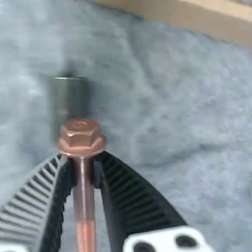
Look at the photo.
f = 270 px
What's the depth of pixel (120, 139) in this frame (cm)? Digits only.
15.3
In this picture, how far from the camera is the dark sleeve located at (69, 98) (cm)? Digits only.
14.2
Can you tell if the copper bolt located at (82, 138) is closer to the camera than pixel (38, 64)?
yes
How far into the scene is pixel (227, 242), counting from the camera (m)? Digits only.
0.169
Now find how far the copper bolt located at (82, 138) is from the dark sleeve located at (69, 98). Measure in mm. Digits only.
37
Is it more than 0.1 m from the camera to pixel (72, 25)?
yes
